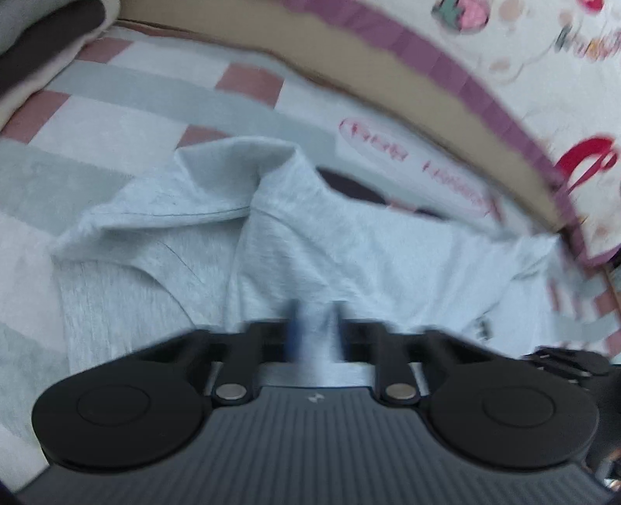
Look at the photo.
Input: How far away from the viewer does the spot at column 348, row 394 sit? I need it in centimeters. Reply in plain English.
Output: The estimated depth of the spot at column 348, row 394 from the camera is 6 centimeters.
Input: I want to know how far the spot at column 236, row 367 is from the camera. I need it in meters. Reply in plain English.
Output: The z-distance from the camera to the spot at column 236, row 367 is 0.07 meters.
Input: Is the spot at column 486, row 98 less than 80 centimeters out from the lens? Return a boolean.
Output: True
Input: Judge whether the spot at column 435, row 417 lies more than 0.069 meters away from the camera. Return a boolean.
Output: False
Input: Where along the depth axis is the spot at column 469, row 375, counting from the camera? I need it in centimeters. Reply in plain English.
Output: In this image, the depth of the spot at column 469, row 375 is roughly 6 centimeters.
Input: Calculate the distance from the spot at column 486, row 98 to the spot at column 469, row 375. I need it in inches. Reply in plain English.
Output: The distance separating the spot at column 486, row 98 and the spot at column 469, row 375 is roughly 16 inches.
